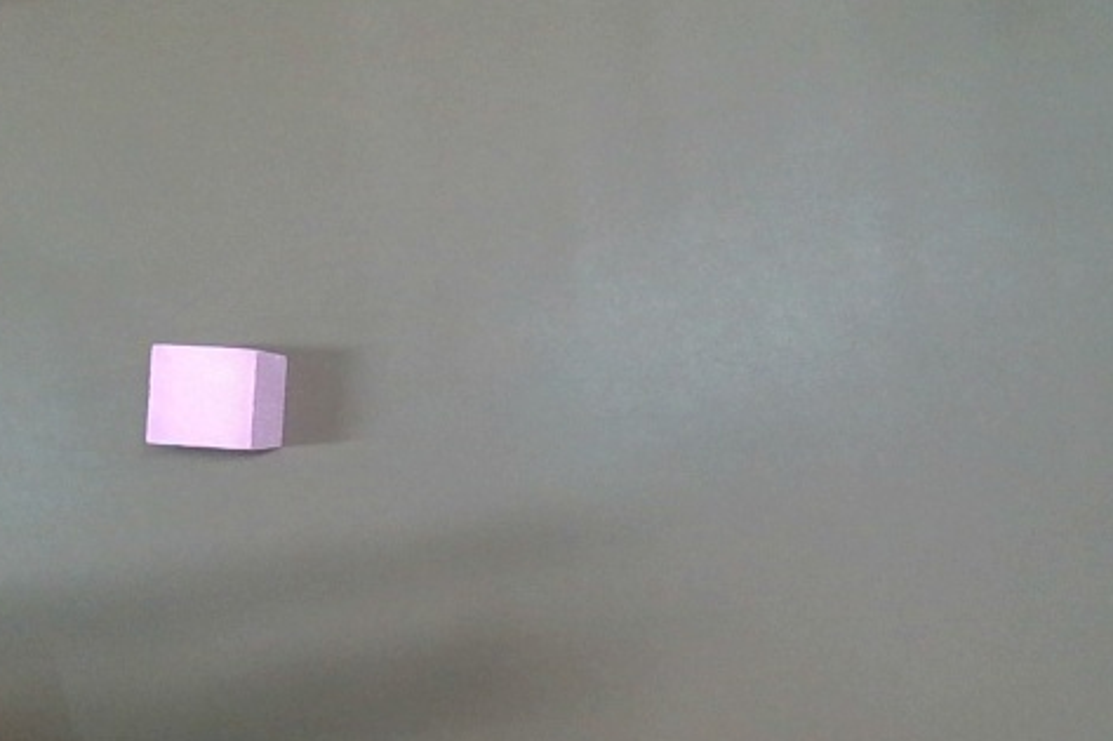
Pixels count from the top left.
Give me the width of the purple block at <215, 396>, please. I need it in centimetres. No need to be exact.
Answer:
~8 centimetres
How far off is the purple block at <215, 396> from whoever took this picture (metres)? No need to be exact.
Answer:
~0.53 metres
